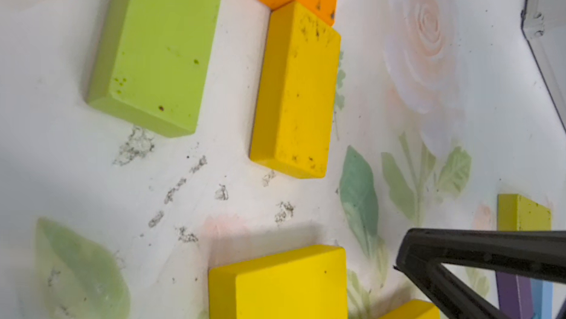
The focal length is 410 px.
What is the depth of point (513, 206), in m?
0.31
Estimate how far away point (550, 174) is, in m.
0.42
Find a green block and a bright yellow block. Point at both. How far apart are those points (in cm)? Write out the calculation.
Green block: pixel (147, 83), depth ≈ 11.5 cm
Bright yellow block: pixel (300, 63), depth ≈ 15.5 cm
Gap across the image ≈ 5.2 cm
Depth gap = 15.5 - 11.5 = 4.0 cm
Straight-line distance = √(gap across the image² + depth gap²) = √(5.2² + 4.0²) = 6.6 cm
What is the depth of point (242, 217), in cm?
15.4
